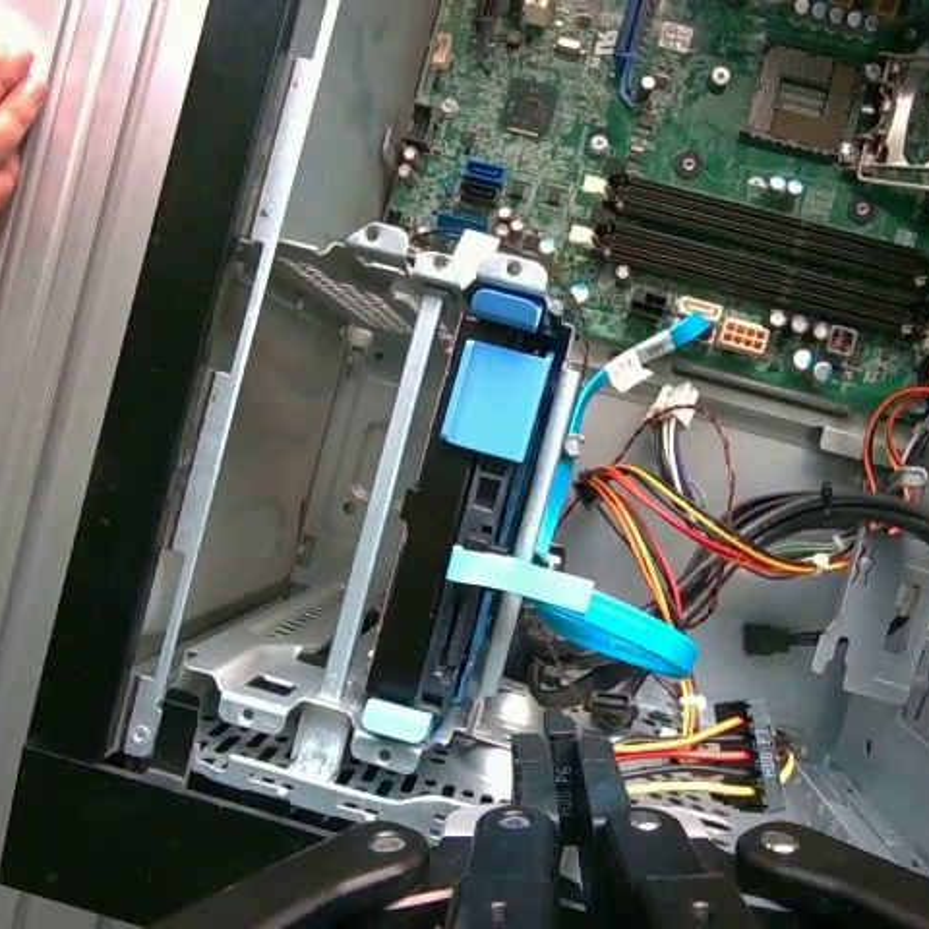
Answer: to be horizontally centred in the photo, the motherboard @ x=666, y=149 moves left.
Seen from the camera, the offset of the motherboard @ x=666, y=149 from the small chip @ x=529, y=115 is 5.8 cm right, 1.6 cm down and 0.2 cm back.
